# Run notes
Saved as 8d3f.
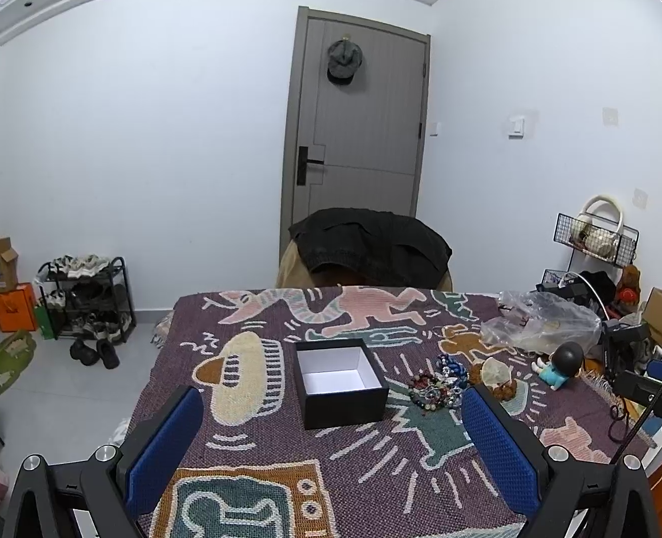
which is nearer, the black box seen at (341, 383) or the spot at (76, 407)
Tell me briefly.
The black box seen at (341, 383), I think.
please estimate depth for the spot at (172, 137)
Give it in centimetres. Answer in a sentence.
It's 152.4 centimetres away.
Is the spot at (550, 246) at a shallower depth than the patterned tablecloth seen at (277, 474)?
no
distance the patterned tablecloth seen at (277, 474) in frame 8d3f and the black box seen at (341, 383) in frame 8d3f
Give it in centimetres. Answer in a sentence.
I get 18.4 centimetres.
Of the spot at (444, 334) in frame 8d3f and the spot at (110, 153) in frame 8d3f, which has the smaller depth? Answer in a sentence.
The spot at (444, 334) in frame 8d3f is closer.
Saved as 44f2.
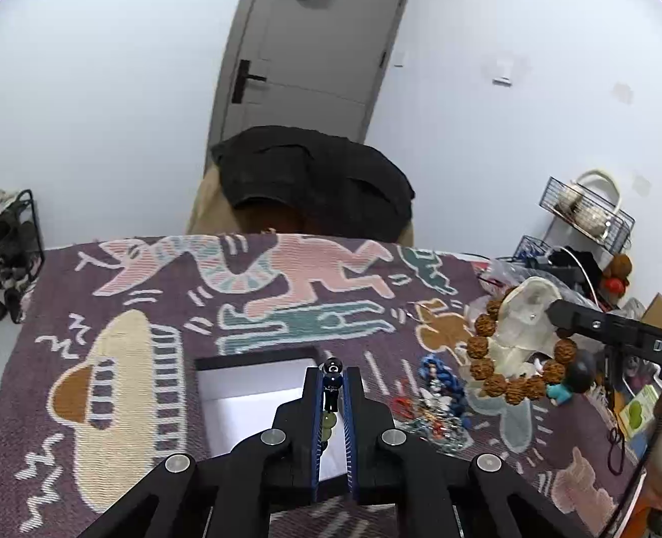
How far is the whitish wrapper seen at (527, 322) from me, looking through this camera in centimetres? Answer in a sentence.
Its depth is about 19.2 centimetres.
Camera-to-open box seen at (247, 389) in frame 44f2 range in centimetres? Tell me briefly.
Looks like 25.2 centimetres.
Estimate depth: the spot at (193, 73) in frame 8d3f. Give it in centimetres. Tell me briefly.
Depth: 142.1 centimetres.
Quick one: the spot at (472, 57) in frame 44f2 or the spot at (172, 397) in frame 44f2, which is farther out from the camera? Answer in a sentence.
I'd go with the spot at (472, 57) in frame 44f2.
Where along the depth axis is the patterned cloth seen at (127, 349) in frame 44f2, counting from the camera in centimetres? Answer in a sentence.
The depth is 25.9 centimetres.
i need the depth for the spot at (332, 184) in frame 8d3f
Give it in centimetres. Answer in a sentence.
The depth is 184.9 centimetres.
